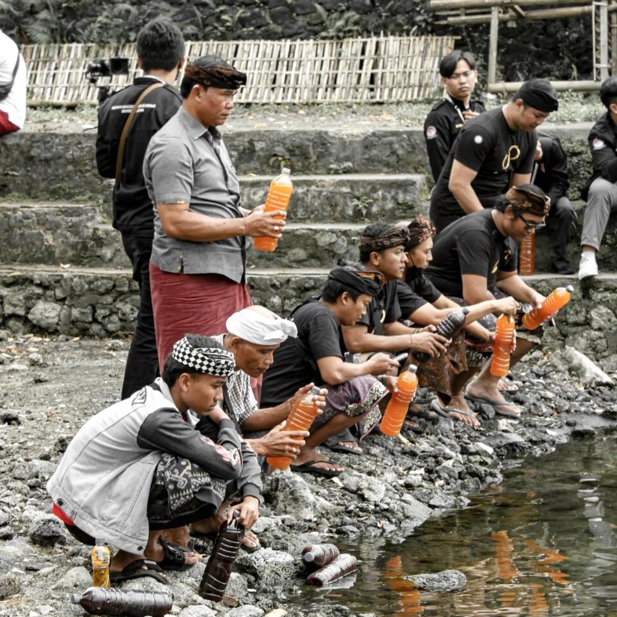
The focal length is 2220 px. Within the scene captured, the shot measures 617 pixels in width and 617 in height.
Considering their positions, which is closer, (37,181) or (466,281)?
(466,281)

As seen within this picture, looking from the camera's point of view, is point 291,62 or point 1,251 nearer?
point 1,251

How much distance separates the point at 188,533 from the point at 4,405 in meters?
5.11

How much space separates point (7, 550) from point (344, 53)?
18495mm

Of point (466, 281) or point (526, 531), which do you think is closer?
point (526, 531)

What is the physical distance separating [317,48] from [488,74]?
2.49 m

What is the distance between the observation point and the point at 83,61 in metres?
28.3

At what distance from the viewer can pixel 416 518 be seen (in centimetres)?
1152

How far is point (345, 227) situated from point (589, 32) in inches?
328

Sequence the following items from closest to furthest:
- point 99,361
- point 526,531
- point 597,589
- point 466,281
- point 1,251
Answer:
point 597,589 → point 526,531 → point 466,281 → point 99,361 → point 1,251

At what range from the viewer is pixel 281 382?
39.1 ft

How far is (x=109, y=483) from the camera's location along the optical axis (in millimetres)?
8389

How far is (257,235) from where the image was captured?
409 inches

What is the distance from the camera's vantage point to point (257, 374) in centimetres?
992

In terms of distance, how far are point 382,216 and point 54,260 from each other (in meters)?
3.11

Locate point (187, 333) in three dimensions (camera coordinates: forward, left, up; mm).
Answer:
(10504, 572, -118)

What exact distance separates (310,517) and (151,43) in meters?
2.57

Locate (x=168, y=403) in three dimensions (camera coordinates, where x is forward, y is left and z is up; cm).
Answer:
(853, 54, -36)

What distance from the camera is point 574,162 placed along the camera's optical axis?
2053 cm

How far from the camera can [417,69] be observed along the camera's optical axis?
86.6ft

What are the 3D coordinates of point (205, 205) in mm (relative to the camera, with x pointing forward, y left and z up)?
(10632, 495, 495)

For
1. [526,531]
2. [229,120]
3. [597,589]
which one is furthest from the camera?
[229,120]

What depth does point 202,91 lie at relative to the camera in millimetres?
10421
